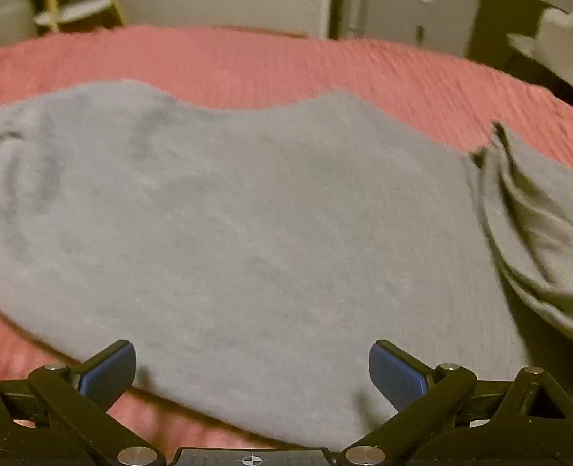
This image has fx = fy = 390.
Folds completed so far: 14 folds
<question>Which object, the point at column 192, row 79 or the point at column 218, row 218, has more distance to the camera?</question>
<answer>Of the point at column 192, row 79 and the point at column 218, row 218, the more distant from the viewpoint is the point at column 192, row 79.</answer>
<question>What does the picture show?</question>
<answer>A greyish-beige cloth lies spread on a reddish-pink textured surface, with part of it folded at the right and dark gripper parts with blue pads along the bottom edge.</answer>
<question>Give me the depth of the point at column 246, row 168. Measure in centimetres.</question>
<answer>From where the picture was taken, the point at column 246, row 168 is about 27.2 cm away.</answer>
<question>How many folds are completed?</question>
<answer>14 folds have been completed so far.</answer>
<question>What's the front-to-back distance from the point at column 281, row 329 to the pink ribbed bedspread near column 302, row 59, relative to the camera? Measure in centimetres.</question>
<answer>The depth of the pink ribbed bedspread near column 302, row 59 exceeds that of the point at column 281, row 329 by 23.6 cm.</answer>
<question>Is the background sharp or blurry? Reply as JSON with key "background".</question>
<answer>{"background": "blurry"}</answer>
